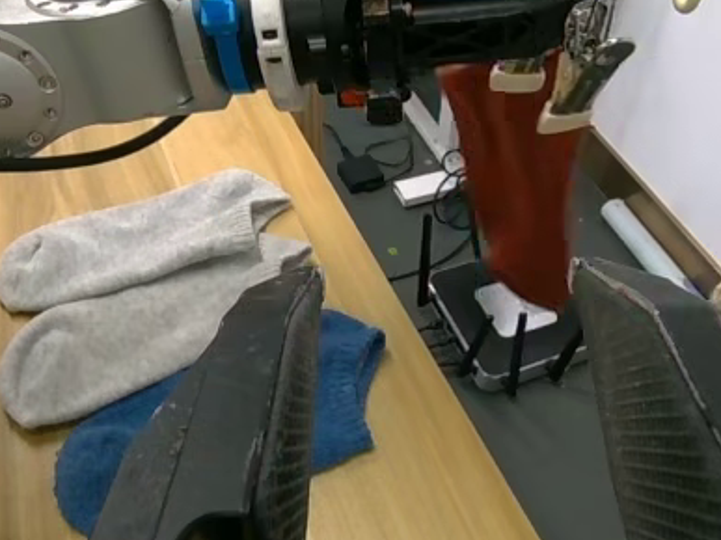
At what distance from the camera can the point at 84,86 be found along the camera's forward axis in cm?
25.6

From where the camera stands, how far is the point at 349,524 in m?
0.372

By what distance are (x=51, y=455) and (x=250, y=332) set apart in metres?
0.351

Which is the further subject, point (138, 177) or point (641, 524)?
point (138, 177)

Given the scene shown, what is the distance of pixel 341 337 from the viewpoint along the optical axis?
1.416 feet

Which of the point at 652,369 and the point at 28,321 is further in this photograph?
the point at 28,321

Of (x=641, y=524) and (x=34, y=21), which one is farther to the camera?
(x=34, y=21)

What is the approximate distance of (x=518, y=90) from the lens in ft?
1.042

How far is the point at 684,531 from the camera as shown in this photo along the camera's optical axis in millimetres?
70

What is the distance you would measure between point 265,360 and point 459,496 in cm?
33.0

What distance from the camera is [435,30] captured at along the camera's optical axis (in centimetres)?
25.3

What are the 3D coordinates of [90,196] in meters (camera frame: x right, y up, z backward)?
(-0.192, 0.053, -0.522)

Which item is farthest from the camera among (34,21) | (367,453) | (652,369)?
(367,453)

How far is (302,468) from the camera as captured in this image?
0.276 ft

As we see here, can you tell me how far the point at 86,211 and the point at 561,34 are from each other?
36.7 centimetres

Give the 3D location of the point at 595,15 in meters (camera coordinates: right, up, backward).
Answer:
(0.088, 0.095, -0.262)

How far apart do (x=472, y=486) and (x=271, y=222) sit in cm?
22.6

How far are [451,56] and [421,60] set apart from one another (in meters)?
0.011

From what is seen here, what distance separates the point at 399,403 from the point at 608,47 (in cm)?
22.7

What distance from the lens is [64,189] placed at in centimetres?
52.7

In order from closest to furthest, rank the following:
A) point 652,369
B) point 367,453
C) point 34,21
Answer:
point 652,369 < point 34,21 < point 367,453

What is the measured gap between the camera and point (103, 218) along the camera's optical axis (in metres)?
0.493

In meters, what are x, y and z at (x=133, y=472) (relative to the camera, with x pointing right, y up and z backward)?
(-0.020, -0.018, -0.067)
